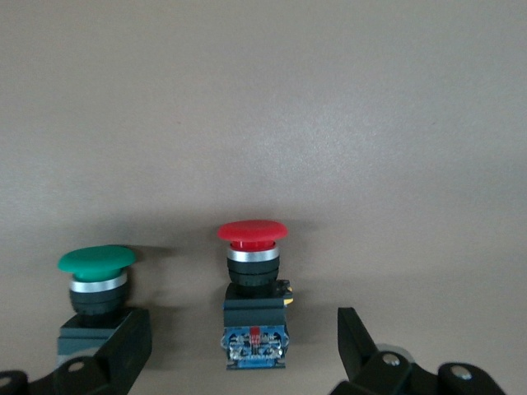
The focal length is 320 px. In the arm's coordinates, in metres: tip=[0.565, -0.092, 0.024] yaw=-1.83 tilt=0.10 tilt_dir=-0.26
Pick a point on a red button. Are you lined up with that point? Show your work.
Red button: at (252, 296)
Spot straight below the gripper: (245, 308)
Offset right in the image ~ 0.004 m
Offset up in the image ~ 0.005 m
Image right, in the arm's axes = (cos(yaw), sin(yaw)) = (cos(-1.83), sin(-1.83)) = (-0.256, -0.967)
Image up, in the arm's axes = (-sin(yaw), cos(yaw)) = (0.967, -0.256)
Move = offset right * image right + offset up * image up = 0.004 * (-0.256, -0.967) + 0.005 * (0.967, -0.256) = (0.004, -0.005) m
New position = tip + move = (0.565, -0.092) + (0.004, -0.005) = (0.569, -0.097) m
Distance to move = sqrt(0.004**2 + (-0.005)**2) = 0.006 m
Lined up (within 0.02 m)? 0.006 < 0.02, so yes
